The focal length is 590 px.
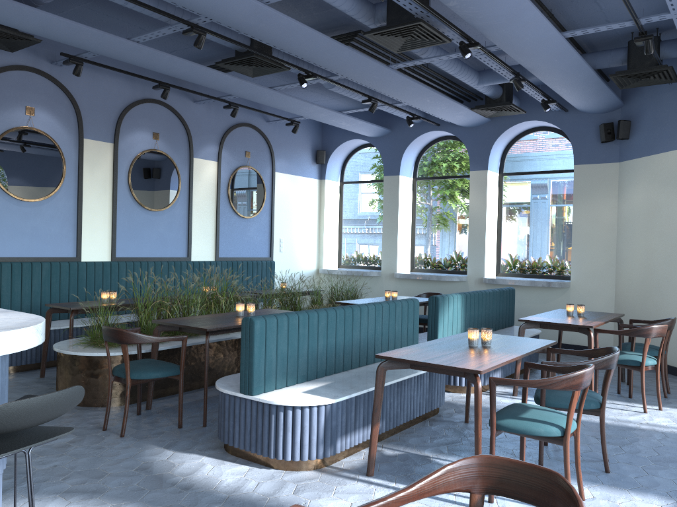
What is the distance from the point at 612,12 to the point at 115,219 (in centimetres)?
627

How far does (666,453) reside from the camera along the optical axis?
4193mm

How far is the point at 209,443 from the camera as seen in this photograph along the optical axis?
4138 mm

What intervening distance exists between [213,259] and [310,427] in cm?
573

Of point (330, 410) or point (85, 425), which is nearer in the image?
point (330, 410)

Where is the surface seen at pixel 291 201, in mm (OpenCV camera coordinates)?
(-833, -928, 10481)

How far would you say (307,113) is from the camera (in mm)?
8713

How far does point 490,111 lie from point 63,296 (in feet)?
20.5

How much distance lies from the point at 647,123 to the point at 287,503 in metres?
6.76

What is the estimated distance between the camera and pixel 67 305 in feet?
19.2

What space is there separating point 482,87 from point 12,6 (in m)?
5.49

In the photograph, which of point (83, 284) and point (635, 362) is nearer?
point (635, 362)

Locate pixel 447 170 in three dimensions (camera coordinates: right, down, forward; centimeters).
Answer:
(189, -143, 1013)

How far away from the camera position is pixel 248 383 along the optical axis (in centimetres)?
375

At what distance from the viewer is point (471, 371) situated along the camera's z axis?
10.7ft

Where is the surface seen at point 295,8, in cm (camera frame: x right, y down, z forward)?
(-45, -257, 614)

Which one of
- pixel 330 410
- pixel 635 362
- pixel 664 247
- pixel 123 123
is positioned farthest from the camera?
pixel 123 123

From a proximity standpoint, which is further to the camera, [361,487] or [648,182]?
[648,182]

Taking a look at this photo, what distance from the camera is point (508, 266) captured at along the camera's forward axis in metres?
9.49

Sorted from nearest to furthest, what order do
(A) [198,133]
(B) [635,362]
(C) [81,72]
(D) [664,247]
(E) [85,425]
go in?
(E) [85,425] < (B) [635,362] < (C) [81,72] < (D) [664,247] < (A) [198,133]

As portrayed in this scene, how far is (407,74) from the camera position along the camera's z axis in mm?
7965

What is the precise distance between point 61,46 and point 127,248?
8.50ft

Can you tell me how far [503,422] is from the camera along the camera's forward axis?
3.29 m
